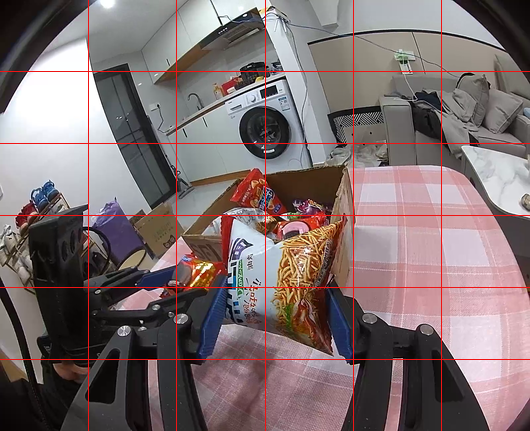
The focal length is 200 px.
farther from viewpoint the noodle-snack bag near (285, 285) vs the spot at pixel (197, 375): the spot at pixel (197, 375)
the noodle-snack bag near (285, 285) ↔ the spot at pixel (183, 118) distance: 3.208 metres
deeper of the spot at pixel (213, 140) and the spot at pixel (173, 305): the spot at pixel (213, 140)
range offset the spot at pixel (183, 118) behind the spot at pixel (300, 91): 1.151 metres
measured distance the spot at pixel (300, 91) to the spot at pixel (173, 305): 1.660 metres
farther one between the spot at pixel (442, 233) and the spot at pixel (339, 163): the spot at pixel (339, 163)
